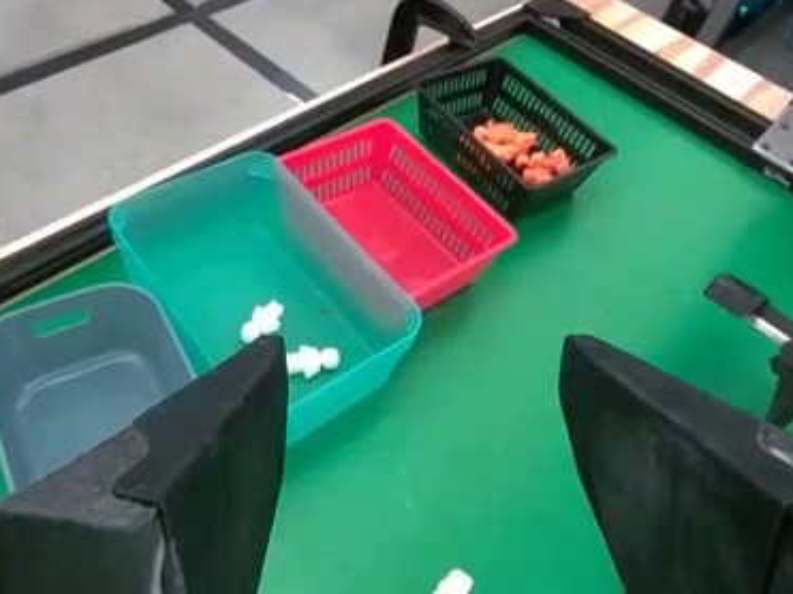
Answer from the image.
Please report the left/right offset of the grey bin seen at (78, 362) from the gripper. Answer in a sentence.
The sideways correction needed to align the end effector with the grey bin seen at (78, 362) is 18.7 centimeters to the left.
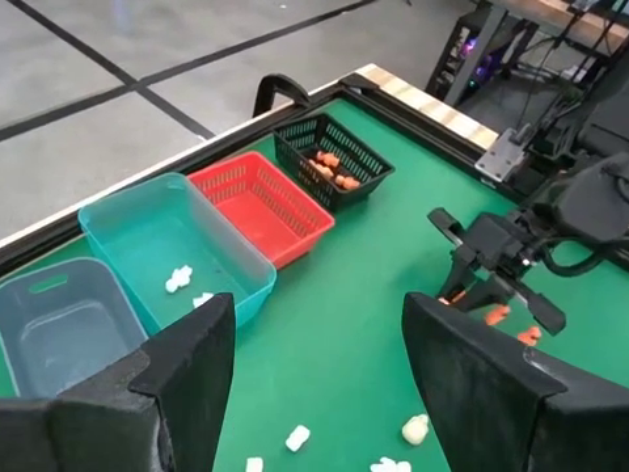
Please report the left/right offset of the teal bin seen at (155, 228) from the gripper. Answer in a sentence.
The sideways correction needed to align the end effector with the teal bin seen at (155, 228) is 16.1 centimeters to the left.
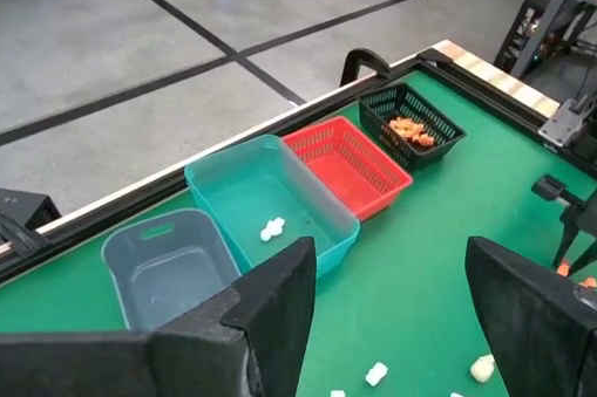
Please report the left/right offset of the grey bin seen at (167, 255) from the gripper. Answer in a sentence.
The sideways correction needed to align the end effector with the grey bin seen at (167, 255) is 22.1 centimeters to the left.
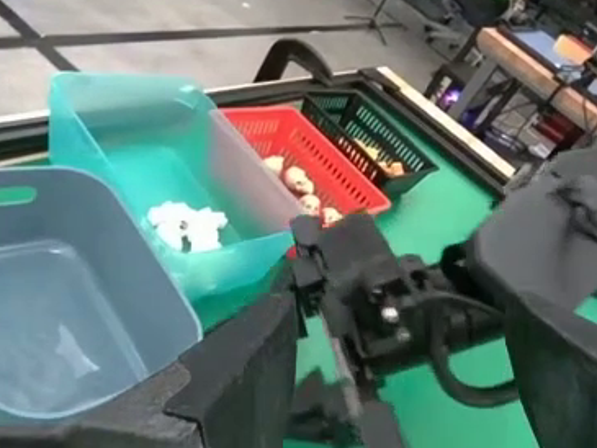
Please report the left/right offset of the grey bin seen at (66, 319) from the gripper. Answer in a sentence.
The sideways correction needed to align the end effector with the grey bin seen at (66, 319) is 18.1 centimeters to the left.
